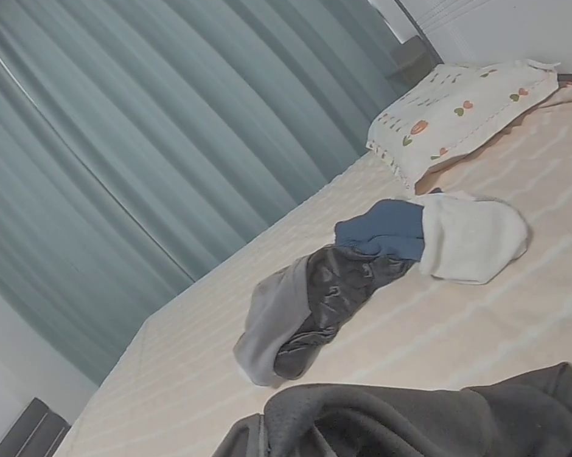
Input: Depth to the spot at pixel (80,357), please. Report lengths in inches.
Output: The depth is 87.8 in.
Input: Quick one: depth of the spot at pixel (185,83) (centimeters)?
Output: 148.1 cm or so.
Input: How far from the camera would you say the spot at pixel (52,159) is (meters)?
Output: The spot at pixel (52,159) sits about 1.632 m away.
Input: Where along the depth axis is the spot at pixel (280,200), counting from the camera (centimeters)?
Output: Around 167.5 cm.
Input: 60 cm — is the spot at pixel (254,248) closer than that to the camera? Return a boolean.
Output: false
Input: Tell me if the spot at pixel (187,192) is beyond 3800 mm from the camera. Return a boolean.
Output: false
